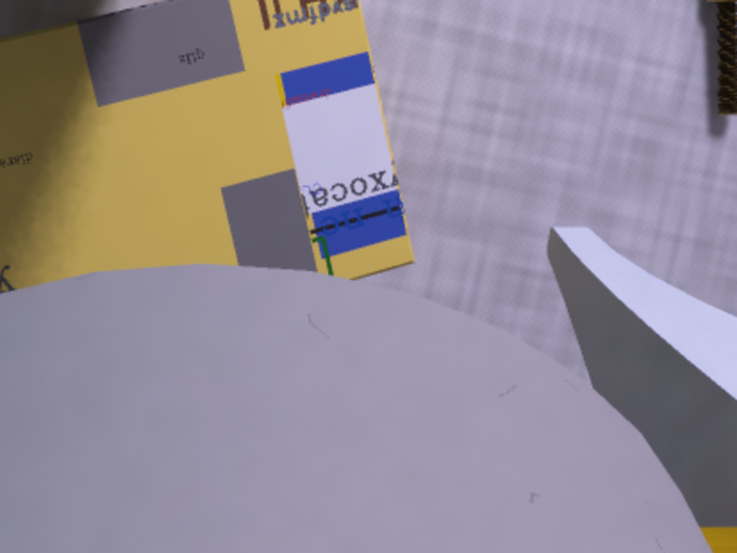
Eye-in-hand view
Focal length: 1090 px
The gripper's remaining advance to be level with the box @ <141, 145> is 7.2cm.
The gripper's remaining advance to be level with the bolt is 13.2cm.
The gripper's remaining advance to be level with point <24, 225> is 6.2cm.
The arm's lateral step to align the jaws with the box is 1.2cm left.
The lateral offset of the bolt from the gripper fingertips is 13.0cm right.
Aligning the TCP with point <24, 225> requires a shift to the left.
